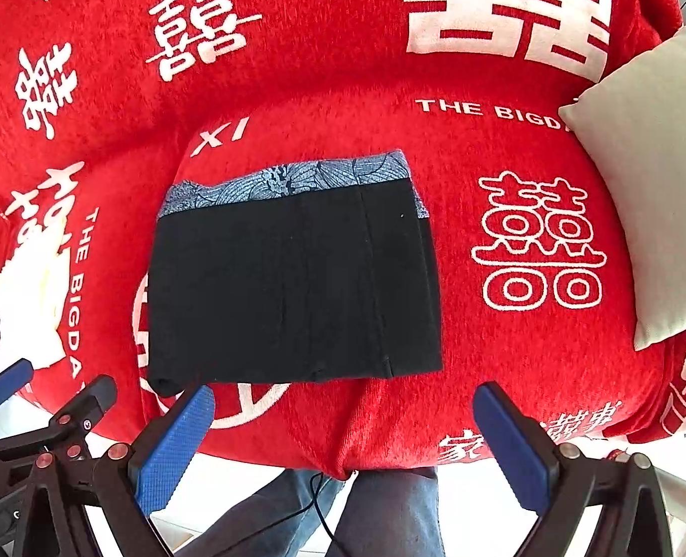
Let me check the distance from the spot at x=298, y=538 to the spot at x=99, y=164. In m, please. Return JSON.
Answer:
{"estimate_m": 0.746}
Let me check the distance from the spot at x=496, y=65 to the spot at x=95, y=281. In m, please. Return JSON.
Answer:
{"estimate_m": 0.684}
Let me check the distance from the spot at x=87, y=298 to the spot at x=168, y=186. In m, please. Return JSON.
Answer:
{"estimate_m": 0.225}
Depth estimate for the spot at x=168, y=186, please. In m, please. Return JSON.
Answer:
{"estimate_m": 0.426}
What's the z-distance of the spot at x=496, y=65 from the camera? In m, please. Return JSON.
Answer:
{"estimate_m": 0.323}
depth from camera for the spot at x=99, y=164
In m, please. Return JSON.
Answer:
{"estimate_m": 0.443}
How much distance separates the camera from the spot at x=87, y=298? In m, please. Return JSON.
Answer:
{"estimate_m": 0.362}
Estimate how far from the lens the spot at x=95, y=281 is. In m, please. Return JSON.
Answer:
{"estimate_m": 0.371}
